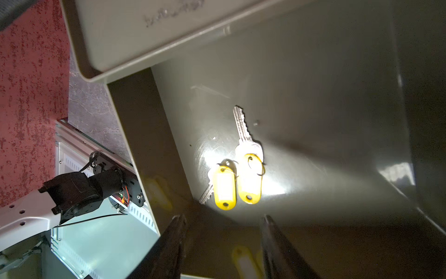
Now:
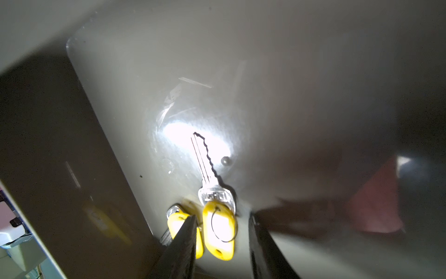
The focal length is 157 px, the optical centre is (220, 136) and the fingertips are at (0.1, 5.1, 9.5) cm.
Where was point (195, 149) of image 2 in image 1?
[235, 117]
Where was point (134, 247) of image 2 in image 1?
[176, 211]
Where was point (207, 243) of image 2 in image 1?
[240, 191]
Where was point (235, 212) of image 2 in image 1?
[262, 160]
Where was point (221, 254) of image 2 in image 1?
[251, 200]
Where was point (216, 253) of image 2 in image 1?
[246, 200]
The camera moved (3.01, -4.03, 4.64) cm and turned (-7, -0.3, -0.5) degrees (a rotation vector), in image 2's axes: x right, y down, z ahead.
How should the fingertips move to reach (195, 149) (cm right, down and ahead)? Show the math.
In image 1: (235, 117)
Lens distortion: small
With the camera's turn undone = (235, 117) rotated by (7, 0.3, 0.5) degrees = (236, 97)
Disparity in y = 97 - 149 = -52 px
Pixels from centre = 97 - 136 = -39 px
Depth = (focal length * move down - pixels from centre * move ahead) / disparity = (157 * (-4.03) - (-39) * 4.64) / (-52) = (-632.71 - (-180.96)) / (-52) = -451.75 / (-52) = 8.7 cm
Right of the camera = (x - centre x) * depth / focal length = (195 - 220) * 8.7 / 157 = -1.4 cm
Down from the camera = (y - centre y) * depth / focal length = (149 - 136) * 8.7 / 157 = 0.7 cm
From the fingertips = (right, down, depth) - fingertips = (-1.4, 0.7, 8.7) - (0.1, 5.1, 9.5) = (-1.5, -4.4, -0.8) cm
Between the fingers? no
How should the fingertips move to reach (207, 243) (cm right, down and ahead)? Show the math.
In image 1: (240, 191)
Lens distortion: small
With the camera's turn undone = (240, 191) rotated by (7, 0.3, 0.5) degrees = (240, 170)
Disparity in y = 170 - 243 = -73 px
Pixels from centre = 170 - 136 = 34 px
Depth = (focal length * move down - pixels from centre * move ahead) / disparity = (157 * (-4.03) - 34 * 4.64) / (-73) = (-632.71 - 157.76) / (-73) = -790.47 / (-73) = 10.8 cm
Right of the camera ≈ -0.9 cm
Down from the camera ≈ 6.9 cm
From the fingertips = (right, down, depth) - fingertips = (-0.9, 6.9, 10.8) - (0.1, 5.1, 9.5) = (-1.0, 1.8, 1.3) cm
Between the fingers? no
